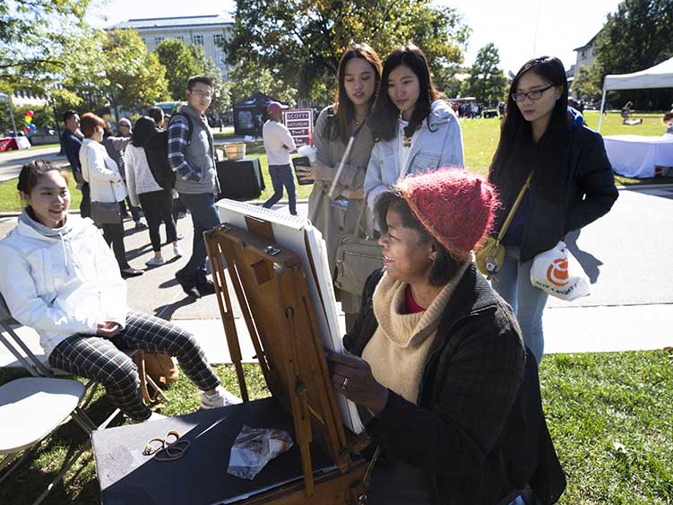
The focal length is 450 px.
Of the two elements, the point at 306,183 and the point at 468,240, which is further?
the point at 306,183

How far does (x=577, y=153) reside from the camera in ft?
7.73

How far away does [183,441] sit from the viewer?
1.52 m

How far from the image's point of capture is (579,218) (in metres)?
2.42

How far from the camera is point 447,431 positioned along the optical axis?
1250 millimetres

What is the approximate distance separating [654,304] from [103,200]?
5787 mm

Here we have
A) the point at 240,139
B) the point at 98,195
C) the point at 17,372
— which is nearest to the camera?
the point at 17,372

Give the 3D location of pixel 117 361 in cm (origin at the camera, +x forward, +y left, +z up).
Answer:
(232, 115, -57)

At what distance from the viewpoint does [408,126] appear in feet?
9.00

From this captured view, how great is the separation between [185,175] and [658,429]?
415 centimetres

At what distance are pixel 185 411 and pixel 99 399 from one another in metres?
0.68

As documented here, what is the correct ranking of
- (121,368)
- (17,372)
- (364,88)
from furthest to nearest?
(17,372) → (364,88) → (121,368)

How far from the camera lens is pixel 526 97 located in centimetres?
238

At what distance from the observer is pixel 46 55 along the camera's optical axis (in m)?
10.7

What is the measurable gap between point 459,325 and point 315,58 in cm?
2865

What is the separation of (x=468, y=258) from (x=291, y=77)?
3176cm

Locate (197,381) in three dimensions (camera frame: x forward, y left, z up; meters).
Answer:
(2.69, 0.84, -0.78)

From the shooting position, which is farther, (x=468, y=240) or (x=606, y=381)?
(x=606, y=381)

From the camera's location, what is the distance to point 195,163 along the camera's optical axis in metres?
4.54

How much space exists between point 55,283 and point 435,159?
7.67 feet

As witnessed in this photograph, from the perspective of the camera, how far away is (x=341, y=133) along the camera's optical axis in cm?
302

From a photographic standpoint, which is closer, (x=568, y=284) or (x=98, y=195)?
(x=568, y=284)

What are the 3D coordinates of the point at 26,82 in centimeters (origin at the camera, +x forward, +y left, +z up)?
(1089, 774, 425)
